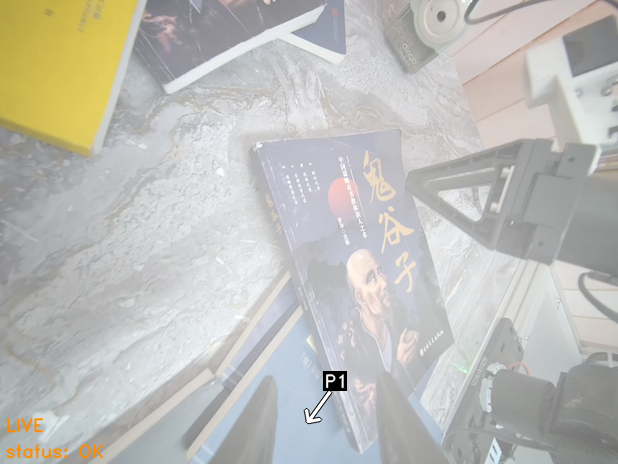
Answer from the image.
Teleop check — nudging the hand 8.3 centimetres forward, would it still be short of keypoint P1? No.
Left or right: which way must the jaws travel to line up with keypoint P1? Left.
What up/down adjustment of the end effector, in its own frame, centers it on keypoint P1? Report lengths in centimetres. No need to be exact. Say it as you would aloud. Down ten centimetres.
